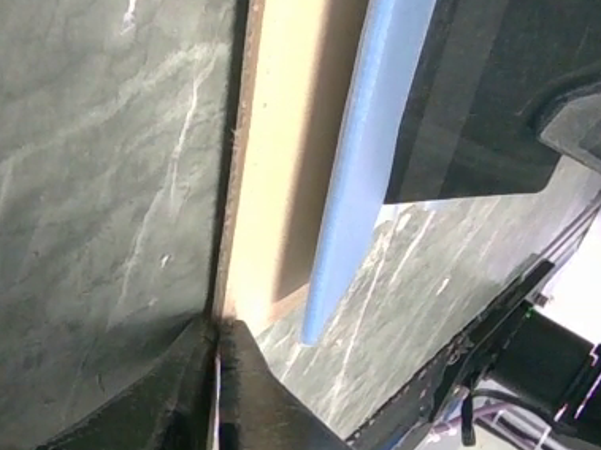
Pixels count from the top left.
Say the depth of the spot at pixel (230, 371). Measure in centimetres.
10.9 cm
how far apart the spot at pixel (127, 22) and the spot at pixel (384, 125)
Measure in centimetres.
8.5 cm
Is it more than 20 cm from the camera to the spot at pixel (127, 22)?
Nope
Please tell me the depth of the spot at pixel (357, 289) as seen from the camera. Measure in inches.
8.8 in
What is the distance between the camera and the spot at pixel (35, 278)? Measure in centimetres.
9.8 cm
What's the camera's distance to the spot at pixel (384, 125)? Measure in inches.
6.4 in
